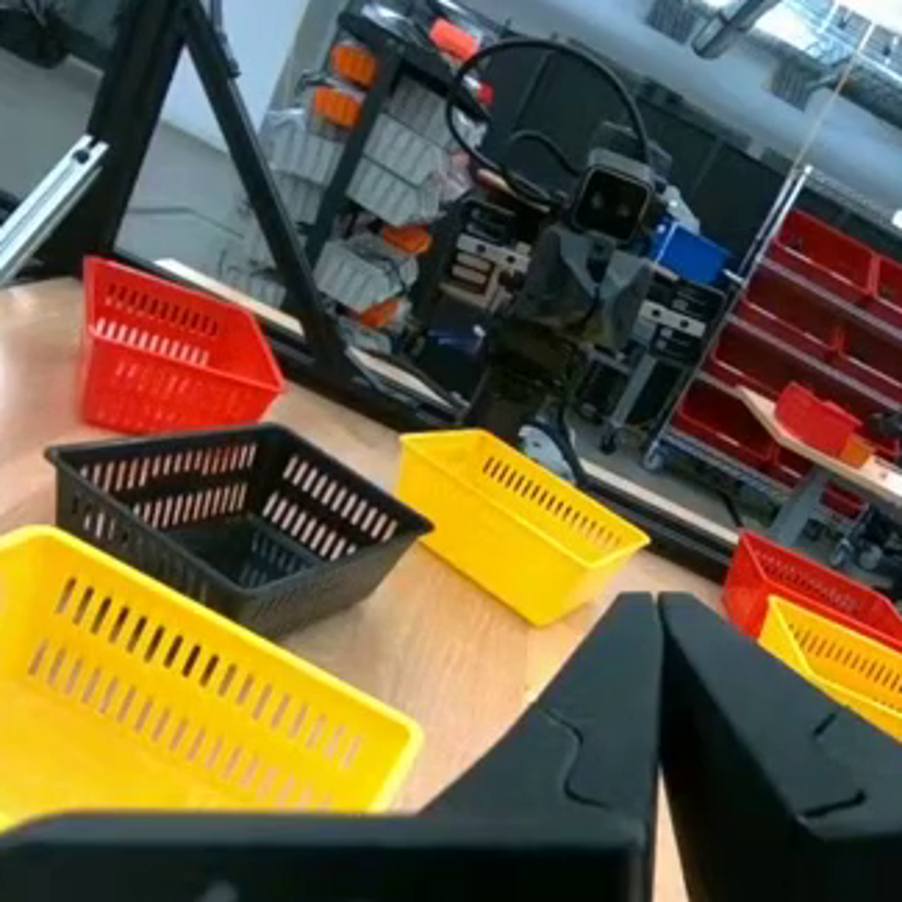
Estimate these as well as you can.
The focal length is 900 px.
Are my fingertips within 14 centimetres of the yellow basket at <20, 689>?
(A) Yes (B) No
B
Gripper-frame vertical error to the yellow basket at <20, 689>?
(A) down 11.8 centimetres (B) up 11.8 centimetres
A
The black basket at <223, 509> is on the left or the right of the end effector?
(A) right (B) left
B
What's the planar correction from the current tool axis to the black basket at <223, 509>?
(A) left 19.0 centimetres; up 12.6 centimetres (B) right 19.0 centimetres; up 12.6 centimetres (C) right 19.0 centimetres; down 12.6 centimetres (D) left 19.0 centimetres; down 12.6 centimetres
D
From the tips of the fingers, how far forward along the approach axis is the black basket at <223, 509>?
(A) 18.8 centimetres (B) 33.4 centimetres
B
